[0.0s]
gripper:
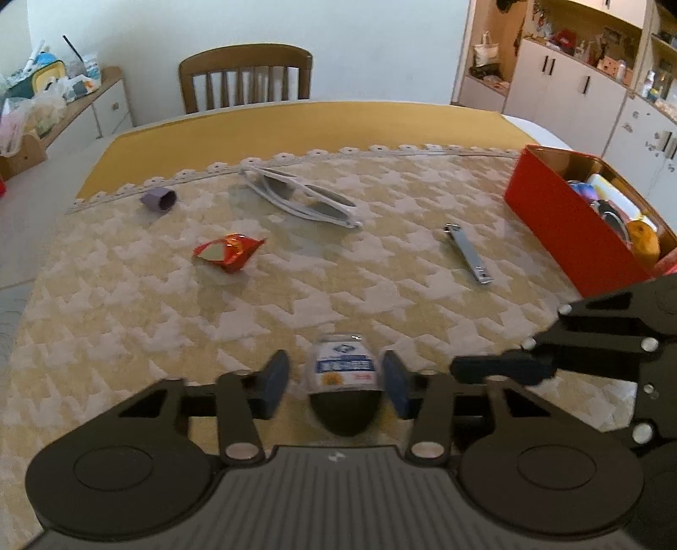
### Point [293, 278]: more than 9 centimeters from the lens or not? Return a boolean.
true

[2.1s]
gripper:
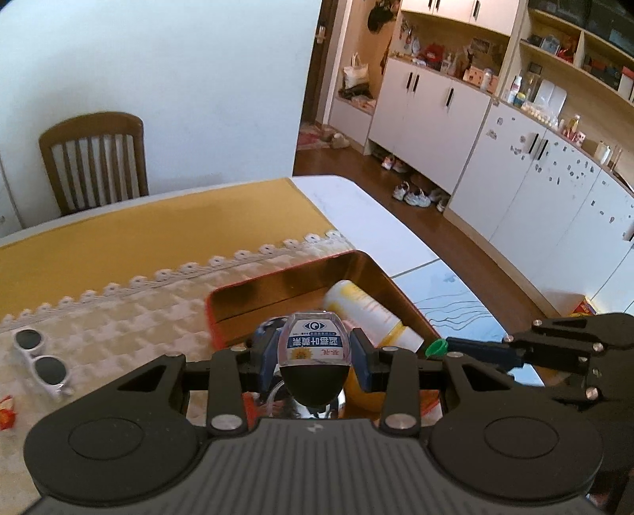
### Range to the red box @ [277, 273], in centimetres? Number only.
28.1

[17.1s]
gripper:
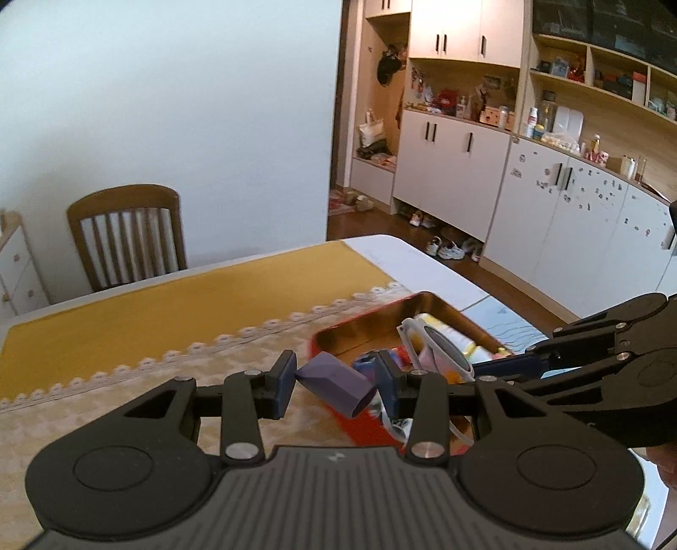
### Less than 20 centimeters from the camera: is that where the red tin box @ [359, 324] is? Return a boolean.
false

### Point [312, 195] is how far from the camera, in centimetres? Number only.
133.6

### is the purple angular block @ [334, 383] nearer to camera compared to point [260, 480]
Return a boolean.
false

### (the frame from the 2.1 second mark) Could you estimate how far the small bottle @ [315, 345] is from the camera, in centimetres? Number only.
14.4

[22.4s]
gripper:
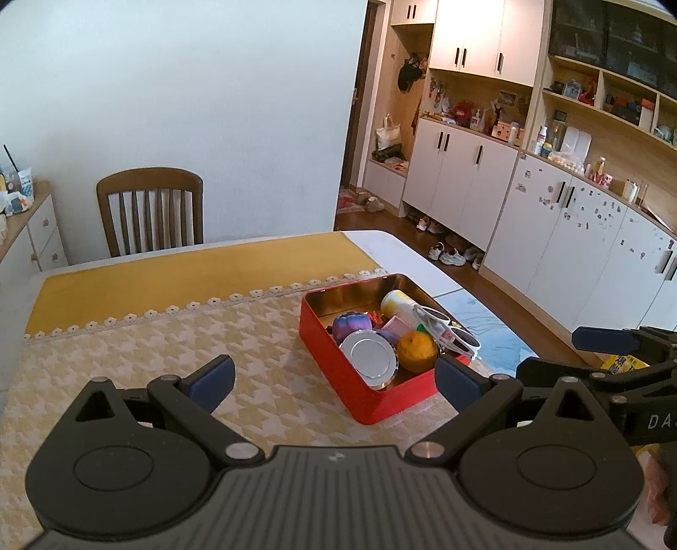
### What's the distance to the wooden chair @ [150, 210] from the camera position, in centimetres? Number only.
104.4

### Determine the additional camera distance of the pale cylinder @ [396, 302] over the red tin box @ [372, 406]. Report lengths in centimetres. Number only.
14.0

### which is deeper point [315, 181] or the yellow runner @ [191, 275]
point [315, 181]

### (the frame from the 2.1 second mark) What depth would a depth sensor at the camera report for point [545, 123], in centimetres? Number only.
116.3

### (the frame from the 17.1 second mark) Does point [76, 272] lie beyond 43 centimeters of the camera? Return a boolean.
true

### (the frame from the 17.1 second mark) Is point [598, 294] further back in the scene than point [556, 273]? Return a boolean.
false

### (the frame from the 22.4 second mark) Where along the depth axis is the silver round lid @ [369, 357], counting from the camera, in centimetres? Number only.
35.7

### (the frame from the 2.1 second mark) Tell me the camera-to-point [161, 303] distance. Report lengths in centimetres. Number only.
29.7

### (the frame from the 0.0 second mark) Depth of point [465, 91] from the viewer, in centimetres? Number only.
241.5

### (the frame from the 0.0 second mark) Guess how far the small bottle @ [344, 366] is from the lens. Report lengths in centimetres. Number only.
14.5

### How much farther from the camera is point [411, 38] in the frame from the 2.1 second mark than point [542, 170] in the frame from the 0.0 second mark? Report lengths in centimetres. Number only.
161.2

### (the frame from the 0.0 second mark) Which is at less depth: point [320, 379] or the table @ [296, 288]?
point [320, 379]

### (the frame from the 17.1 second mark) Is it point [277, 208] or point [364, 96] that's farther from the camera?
point [364, 96]

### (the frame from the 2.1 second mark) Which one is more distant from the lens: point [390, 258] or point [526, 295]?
point [526, 295]

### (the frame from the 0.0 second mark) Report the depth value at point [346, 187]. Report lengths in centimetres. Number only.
27.1

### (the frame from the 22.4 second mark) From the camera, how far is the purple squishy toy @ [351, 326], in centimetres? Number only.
39.2

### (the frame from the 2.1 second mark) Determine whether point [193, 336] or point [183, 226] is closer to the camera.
point [193, 336]

